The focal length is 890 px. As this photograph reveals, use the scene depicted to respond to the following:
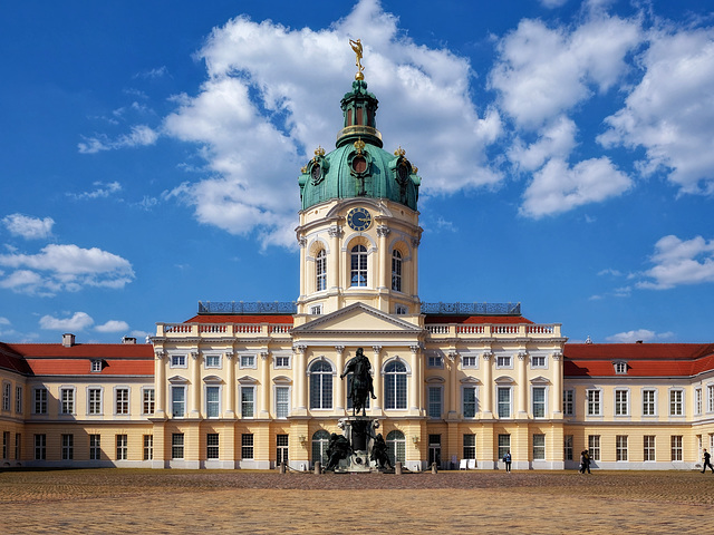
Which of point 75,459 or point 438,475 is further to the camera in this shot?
point 75,459

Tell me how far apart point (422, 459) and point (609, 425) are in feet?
56.5

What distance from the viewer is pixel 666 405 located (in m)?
75.5

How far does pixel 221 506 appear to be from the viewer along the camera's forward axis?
83.0 ft

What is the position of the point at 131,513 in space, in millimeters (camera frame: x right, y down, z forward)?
(-5801, 6316, 22859)

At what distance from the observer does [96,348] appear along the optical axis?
79062 mm

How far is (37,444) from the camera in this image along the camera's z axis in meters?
75.7

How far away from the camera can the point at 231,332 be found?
74.2 m

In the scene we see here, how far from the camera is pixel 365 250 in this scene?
3007 inches

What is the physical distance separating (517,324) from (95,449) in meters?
37.1

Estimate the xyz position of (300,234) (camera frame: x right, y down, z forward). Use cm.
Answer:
(-499, -292, 7888)

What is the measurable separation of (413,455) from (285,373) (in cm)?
1267

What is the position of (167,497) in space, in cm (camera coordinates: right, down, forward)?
(-626, 763, 2948)

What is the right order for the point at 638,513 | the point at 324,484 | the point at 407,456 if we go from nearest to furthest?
1. the point at 638,513
2. the point at 324,484
3. the point at 407,456

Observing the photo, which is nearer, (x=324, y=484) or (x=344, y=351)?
(x=324, y=484)

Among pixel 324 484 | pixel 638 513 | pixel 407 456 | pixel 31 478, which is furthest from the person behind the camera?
pixel 407 456

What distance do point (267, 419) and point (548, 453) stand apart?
2322 cm

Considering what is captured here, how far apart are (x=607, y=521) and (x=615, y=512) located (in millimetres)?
2736

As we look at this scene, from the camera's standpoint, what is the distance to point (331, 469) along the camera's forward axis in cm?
5197

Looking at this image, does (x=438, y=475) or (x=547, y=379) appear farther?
(x=547, y=379)

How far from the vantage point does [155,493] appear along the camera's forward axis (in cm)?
3216

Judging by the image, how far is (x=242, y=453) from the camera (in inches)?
2891

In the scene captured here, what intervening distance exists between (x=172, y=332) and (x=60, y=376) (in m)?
10.8
